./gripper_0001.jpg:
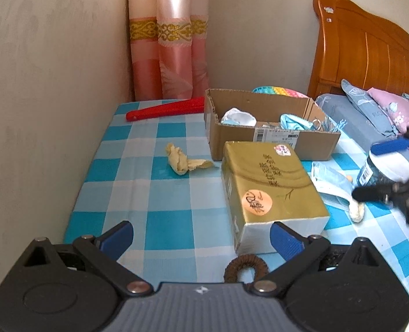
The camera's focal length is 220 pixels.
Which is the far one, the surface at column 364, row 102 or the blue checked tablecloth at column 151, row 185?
Of the surface at column 364, row 102 and the blue checked tablecloth at column 151, row 185, the one sitting further away is the surface at column 364, row 102.

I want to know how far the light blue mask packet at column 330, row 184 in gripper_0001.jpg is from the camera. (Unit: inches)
From the lens, the light blue mask packet at column 330, row 184 in gripper_0001.jpg is about 11 in away.

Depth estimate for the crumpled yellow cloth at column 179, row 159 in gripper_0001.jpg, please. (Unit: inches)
The camera is separated from the crumpled yellow cloth at column 179, row 159 in gripper_0001.jpg by 12 in.

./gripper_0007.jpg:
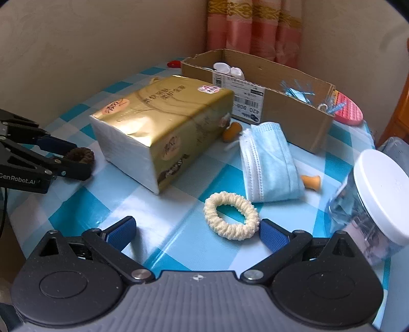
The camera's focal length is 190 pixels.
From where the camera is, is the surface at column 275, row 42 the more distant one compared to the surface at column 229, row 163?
Yep

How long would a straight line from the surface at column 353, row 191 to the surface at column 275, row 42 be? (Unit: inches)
The distance from the surface at column 353, row 191 to the surface at column 275, row 42 is 28 in.

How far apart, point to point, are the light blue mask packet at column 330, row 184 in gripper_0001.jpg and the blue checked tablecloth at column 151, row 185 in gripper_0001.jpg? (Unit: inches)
As the crow flies, the light blue mask packet at column 330, row 184 in gripper_0001.jpg to the blue checked tablecloth at column 151, row 185 in gripper_0001.jpg is 10 in.

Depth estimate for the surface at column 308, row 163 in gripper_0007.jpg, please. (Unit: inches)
Looking through the camera, the surface at column 308, row 163 in gripper_0007.jpg is about 8 in away.

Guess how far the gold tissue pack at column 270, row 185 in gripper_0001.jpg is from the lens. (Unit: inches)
The gold tissue pack at column 270, row 185 in gripper_0001.jpg has a depth from the camera of 9 in.

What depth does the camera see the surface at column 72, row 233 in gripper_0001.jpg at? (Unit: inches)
The depth of the surface at column 72, row 233 in gripper_0001.jpg is 9 in.

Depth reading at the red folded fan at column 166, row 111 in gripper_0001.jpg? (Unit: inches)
Along the camera's viewing axis, the red folded fan at column 166, row 111 in gripper_0001.jpg is 18 in out.

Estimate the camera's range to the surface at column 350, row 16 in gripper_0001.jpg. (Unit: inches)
The range from the camera to the surface at column 350, row 16 in gripper_0001.jpg is 33 in.

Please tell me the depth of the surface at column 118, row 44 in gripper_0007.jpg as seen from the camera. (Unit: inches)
The picture puts the surface at column 118, row 44 in gripper_0007.jpg at a depth of 13 in.

